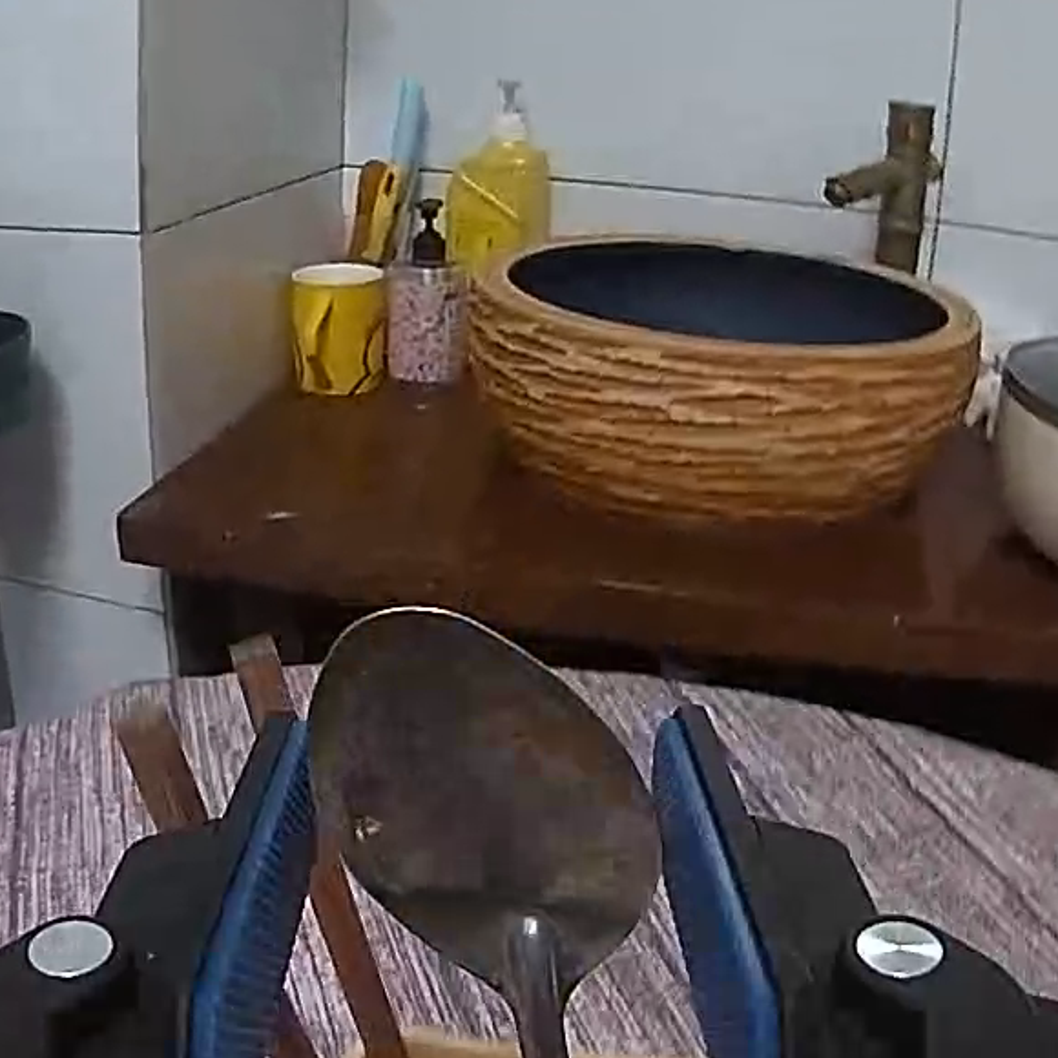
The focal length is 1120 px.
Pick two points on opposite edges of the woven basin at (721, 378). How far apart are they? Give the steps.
Real size ~ 35.0 cm
Opposite edges: (467, 375), (970, 397)
Apparent size = sqrt((970 - 467)**2 + (397 - 375)**2) = 503 px
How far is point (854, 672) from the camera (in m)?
0.690
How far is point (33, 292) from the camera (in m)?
0.774
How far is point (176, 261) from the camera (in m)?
0.794
